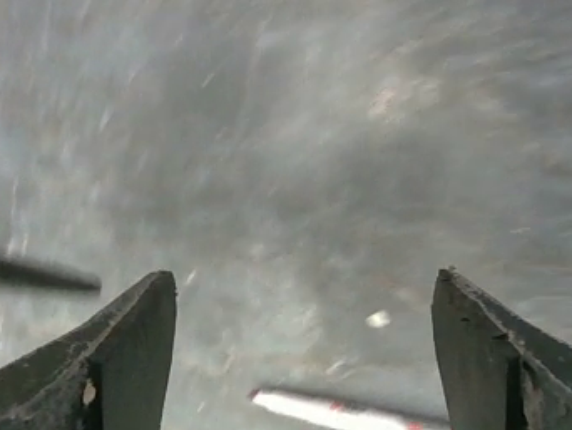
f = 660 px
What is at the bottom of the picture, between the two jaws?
A white, pen-like object with red marks
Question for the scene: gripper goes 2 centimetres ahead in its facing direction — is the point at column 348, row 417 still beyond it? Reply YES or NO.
YES
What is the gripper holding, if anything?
The gripper doesn't appear to be holding anything.
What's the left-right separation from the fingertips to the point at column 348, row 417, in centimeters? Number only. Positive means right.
1.9
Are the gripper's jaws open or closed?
Open
